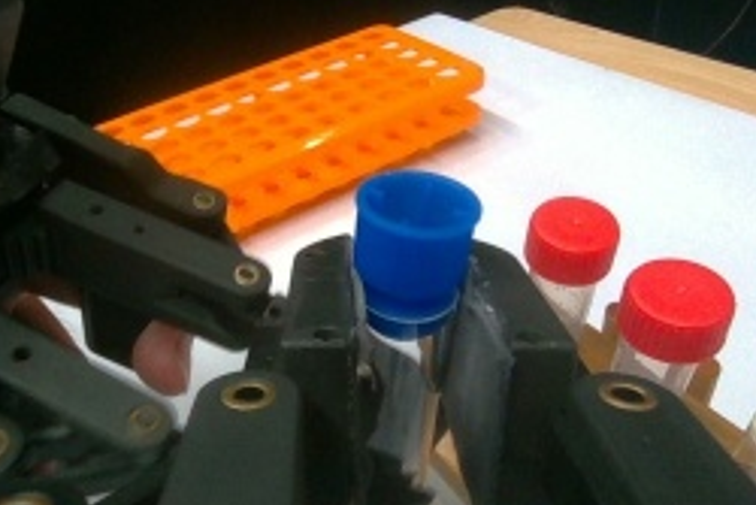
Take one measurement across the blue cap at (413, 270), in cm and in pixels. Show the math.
Physical size ≈ 2.0 cm
Edge pixels: (408, 338), (421, 172)
Apparent size = √((421 - 408)² + (338 - 172)²) = 167 px
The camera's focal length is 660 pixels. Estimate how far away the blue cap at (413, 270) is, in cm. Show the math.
Distance = focal length × physical size / apparent size = 660 × 2.0 / 167 = 7.9 cm
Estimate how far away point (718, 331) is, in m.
0.12
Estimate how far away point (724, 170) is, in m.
0.37
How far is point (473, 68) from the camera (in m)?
0.42
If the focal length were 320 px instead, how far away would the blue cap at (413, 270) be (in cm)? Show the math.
Distance = focal length × physical size / apparent size = 320 × 2.0 / 167 = 3.8 cm
